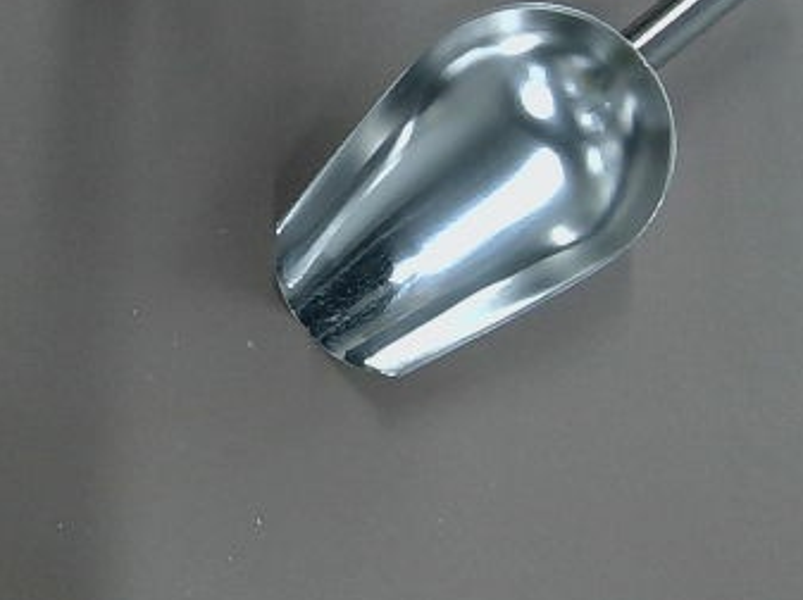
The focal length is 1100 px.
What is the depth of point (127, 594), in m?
0.388
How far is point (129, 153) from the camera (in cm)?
41.4
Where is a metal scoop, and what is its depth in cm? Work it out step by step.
Location: (489, 182)
Edge pixels: (484, 15), (663, 193)
Apparent size = √((663 − 484)² + (193 − 15)²) = 252 px
True size ≈ 8.7 cm
Distance from the camera = focal length × true size / apparent size = 1100 × 8.7 / 252 = 38.0 cm
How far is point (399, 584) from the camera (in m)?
0.391
